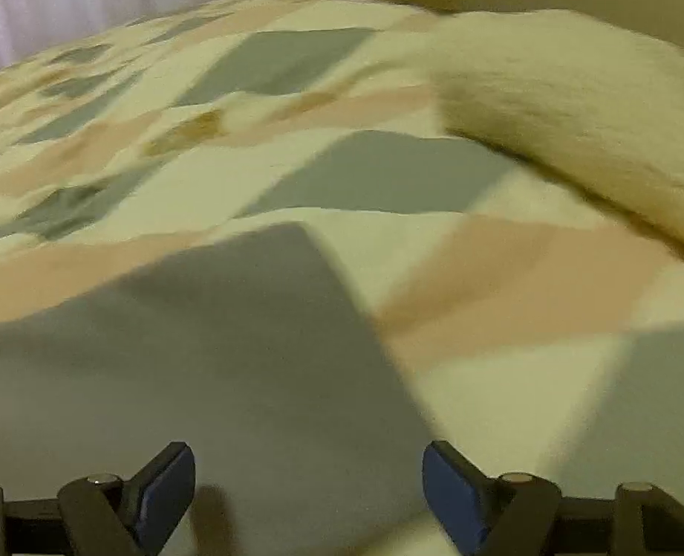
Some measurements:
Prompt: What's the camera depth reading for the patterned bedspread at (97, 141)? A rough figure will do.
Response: I'd say 52 centimetres.

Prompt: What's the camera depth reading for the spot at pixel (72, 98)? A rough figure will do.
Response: I'd say 74 centimetres.

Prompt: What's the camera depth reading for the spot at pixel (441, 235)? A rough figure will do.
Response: I'd say 30 centimetres.

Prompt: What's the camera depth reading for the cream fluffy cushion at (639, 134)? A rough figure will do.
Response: I'd say 25 centimetres.

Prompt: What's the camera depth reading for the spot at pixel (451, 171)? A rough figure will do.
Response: I'd say 36 centimetres.

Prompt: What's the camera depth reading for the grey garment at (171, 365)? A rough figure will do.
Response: I'd say 19 centimetres.

